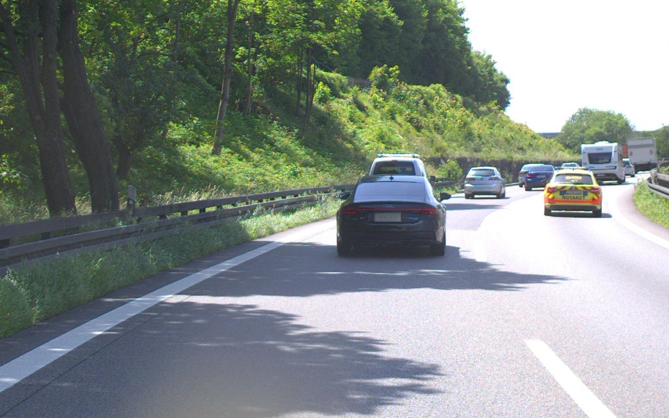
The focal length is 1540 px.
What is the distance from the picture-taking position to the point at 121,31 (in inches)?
2123

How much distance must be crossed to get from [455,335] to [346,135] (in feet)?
213

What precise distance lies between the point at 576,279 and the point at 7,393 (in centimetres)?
1271

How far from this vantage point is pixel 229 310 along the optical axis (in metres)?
16.5

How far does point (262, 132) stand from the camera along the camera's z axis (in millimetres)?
71458

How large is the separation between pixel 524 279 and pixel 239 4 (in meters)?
53.1

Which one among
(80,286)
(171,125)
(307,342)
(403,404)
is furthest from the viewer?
(171,125)

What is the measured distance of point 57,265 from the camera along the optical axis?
16234 mm

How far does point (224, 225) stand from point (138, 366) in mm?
18751

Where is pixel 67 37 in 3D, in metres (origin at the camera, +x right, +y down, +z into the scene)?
(-4.73, -3.02, 27.27)

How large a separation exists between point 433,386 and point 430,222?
580 inches

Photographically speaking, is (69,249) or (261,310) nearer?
(261,310)

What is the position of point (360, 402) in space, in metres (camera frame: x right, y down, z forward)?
(0.17, 1.26, 10.13)

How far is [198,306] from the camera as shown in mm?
17059

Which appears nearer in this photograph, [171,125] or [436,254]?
[436,254]

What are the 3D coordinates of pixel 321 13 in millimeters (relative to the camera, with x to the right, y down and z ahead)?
(-628, -9763, 77098)

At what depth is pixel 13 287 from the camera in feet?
47.5

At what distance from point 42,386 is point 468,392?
2933mm

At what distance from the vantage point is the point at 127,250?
21.1m

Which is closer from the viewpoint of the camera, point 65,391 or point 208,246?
point 65,391

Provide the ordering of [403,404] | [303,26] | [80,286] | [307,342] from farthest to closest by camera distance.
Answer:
[303,26], [80,286], [307,342], [403,404]

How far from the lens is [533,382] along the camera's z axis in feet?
37.0

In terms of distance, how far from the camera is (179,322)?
15262 millimetres
